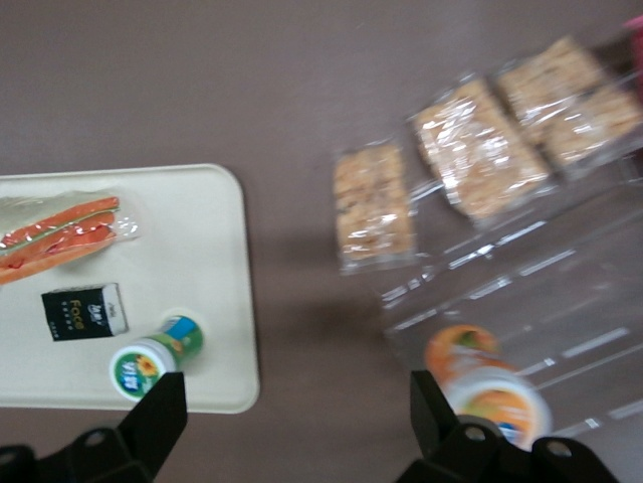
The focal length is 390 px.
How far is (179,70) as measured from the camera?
375 mm

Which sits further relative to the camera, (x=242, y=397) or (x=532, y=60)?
(x=242, y=397)

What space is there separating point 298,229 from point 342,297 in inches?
3.19

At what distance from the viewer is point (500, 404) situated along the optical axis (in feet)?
0.703

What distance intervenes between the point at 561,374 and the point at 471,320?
0.104m

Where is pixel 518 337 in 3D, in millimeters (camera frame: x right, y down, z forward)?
(190, 94, 379)

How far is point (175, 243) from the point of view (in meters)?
0.404

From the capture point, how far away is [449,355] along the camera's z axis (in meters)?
0.262

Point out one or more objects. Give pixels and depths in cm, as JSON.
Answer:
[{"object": "orange-lidded canister", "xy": [482, 387], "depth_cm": 21.4}, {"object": "green gum", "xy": [151, 363], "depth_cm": 33.5}]

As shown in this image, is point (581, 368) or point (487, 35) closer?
point (487, 35)

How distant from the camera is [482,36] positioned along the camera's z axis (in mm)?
338

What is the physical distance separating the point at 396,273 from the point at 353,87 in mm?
182

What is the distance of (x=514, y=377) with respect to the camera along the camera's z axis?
0.717 ft

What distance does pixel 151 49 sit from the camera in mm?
375

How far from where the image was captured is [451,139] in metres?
0.326

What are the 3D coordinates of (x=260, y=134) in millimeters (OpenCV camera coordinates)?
(-64, -105, 376)

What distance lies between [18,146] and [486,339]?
19.43 inches

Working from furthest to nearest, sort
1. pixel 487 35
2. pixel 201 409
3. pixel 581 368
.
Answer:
pixel 201 409
pixel 581 368
pixel 487 35
